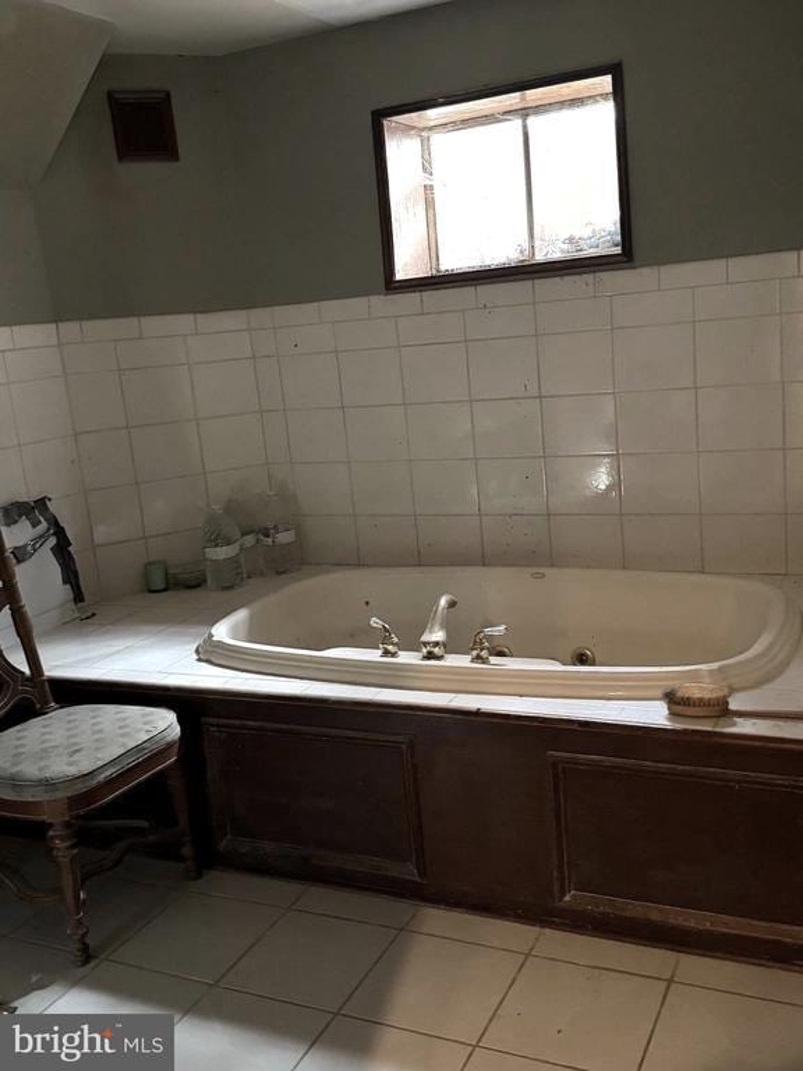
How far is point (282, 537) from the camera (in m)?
3.350
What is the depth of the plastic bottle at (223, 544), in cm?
322.7
